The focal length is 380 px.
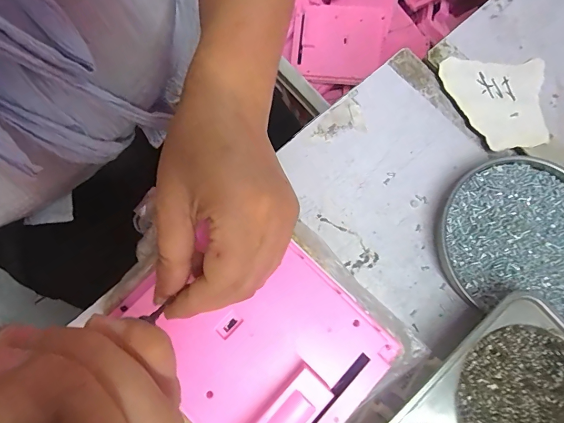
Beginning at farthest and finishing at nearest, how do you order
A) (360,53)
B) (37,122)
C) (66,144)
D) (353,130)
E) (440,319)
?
(360,53) → (353,130) → (440,319) → (66,144) → (37,122)

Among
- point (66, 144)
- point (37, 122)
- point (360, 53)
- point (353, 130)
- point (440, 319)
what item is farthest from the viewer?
point (360, 53)

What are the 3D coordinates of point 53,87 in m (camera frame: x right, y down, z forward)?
(-0.131, -0.071, 0.219)

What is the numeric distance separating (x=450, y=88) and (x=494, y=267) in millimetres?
165

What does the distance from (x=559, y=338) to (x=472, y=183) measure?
0.130 meters

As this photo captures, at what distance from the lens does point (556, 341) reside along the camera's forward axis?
0.263 metres

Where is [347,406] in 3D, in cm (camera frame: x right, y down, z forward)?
(4.2, 12.5, 24.1)

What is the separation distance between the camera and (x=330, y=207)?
326 mm

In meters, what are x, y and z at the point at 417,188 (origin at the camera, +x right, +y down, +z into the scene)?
(0.120, -0.020, 0.330)

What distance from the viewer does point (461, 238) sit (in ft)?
1.032

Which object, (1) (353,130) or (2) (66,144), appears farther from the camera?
(1) (353,130)

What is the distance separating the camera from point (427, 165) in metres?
0.334

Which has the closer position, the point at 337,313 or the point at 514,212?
the point at 337,313

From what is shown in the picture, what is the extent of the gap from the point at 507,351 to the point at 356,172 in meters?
0.177

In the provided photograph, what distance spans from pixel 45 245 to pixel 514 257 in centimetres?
41.3

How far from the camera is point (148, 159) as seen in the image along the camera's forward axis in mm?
370

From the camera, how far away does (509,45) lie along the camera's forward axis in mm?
356

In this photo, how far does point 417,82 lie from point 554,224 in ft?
0.565

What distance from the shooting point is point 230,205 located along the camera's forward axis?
17.2cm

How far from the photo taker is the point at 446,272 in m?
0.313

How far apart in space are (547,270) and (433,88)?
186mm

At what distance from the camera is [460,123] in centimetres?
34.5
